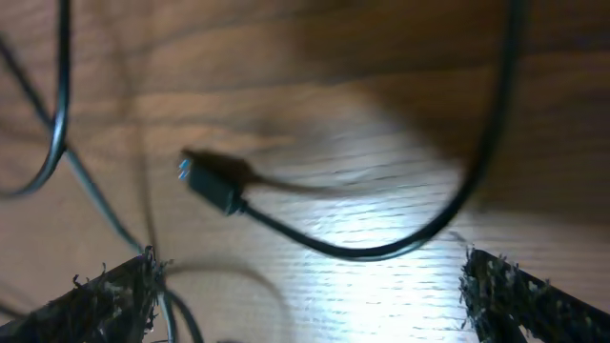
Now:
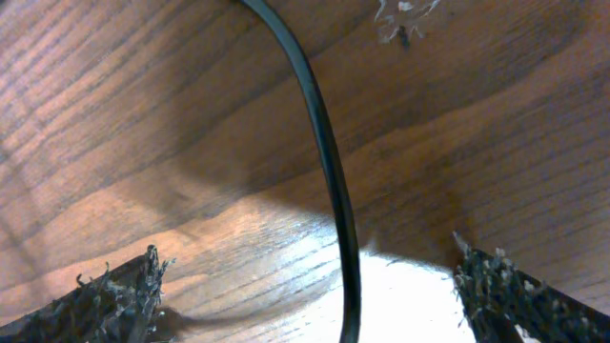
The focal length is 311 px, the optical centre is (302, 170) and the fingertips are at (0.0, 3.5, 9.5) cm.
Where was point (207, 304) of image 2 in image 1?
[285, 167]
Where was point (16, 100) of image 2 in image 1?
out of view
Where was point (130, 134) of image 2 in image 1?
out of view
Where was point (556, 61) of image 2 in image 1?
out of view
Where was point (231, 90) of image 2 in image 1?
out of view
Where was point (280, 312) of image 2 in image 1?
[351, 193]
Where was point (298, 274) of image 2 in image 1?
[386, 164]
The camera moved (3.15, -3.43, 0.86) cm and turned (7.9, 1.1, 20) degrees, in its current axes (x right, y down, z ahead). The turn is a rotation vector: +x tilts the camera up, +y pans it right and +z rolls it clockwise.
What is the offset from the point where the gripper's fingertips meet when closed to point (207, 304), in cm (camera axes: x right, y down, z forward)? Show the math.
Same point in image 1: (285, 167)
Lens distortion: small
With the camera's turn undone = (285, 167) rotated by (-7.9, -1.1, -20) degrees = (286, 216)
Parallax in y = 216 - 304 = -88 px
Pixels from centre = 216 - 170 = 46 px
Depth = (focal length · move down - pixels from centre · move ahead) / parallax = (311 · (-3.43) - 46 · 0.86) / (-88) = (-1066.73 - 39.56) / (-88) = -1106.29 / (-88) = 12.6 cm
Right of the camera = (x - centre x) · depth / focal length = (207 - 302) · 12.6 / 311 = -3.8 cm
Down from the camera = (y - centre y) · depth / focal length = (304 - 170) · 12.6 / 311 = 5.4 cm
From the fingertips = (right, down, depth) - fingertips = (-3.8, 5.4, 12.6) - (0.0, 3.5, 9.5) = (-3.8, 1.9, 3.1) cm
Between the fingers? no
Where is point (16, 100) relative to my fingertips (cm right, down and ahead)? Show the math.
Same point in image 1: out of view, so can't triangulate
Estimated depth ≈ 12.4 cm
Right of the camera = (x - centre x) · depth / focal length = (16 - 302) · 12.4 / 311 = -11.4 cm
Down from the camera = (y - centre y) · depth / focal length = (100 - 170) · 12.4 / 311 = -2.8 cm
From the fingertips = (right, down, depth) - fingertips = (-11.4, -2.8, 12.4) - (0.0, 3.5, 9.5) = (-11.4, -6.3, 2.9) cm
Between the fingers? no
